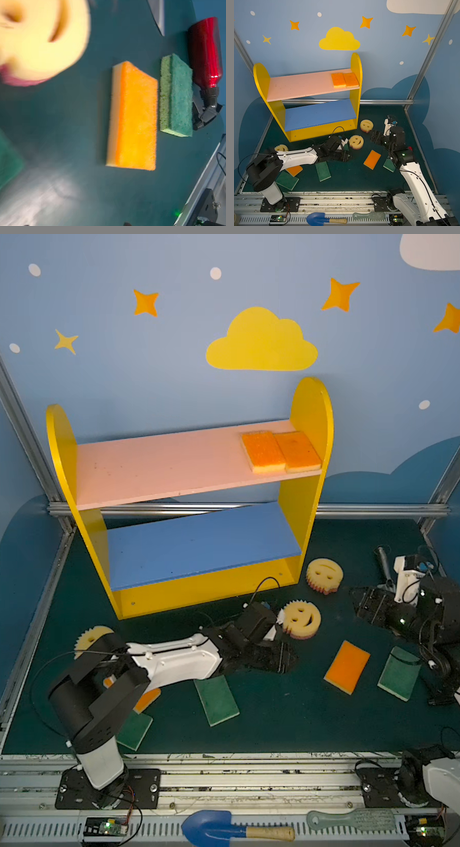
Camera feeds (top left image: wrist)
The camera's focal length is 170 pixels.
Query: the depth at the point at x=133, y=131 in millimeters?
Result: The depth of the point at x=133, y=131 is 211 mm.
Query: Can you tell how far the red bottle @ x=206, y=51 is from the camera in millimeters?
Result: From the lens, the red bottle @ x=206, y=51 is about 383 mm away.
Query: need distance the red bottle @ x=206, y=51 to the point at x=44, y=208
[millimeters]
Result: The estimated distance from the point at x=44, y=208 to the red bottle @ x=206, y=51 is 380 mm.
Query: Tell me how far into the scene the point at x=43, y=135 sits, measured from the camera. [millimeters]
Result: Looking through the camera, the point at x=43, y=135 is about 146 mm away.
